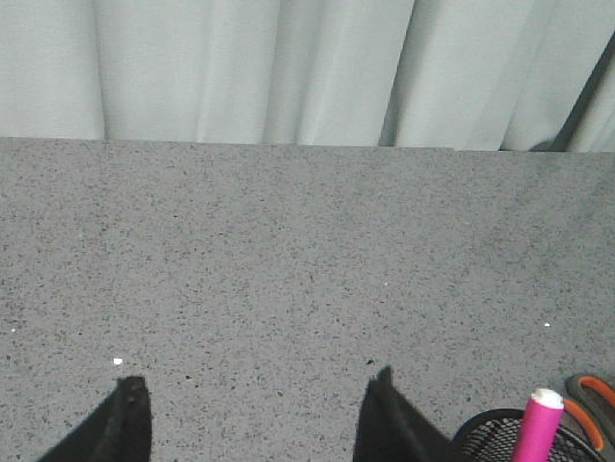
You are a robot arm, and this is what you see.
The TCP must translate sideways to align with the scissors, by 25.1 centimetres right.
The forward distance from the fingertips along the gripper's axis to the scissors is 25.5 centimetres.
